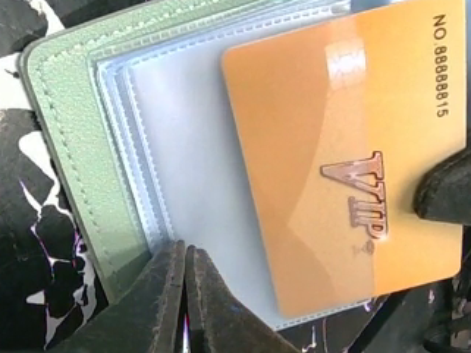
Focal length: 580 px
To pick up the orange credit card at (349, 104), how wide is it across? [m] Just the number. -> 0.055
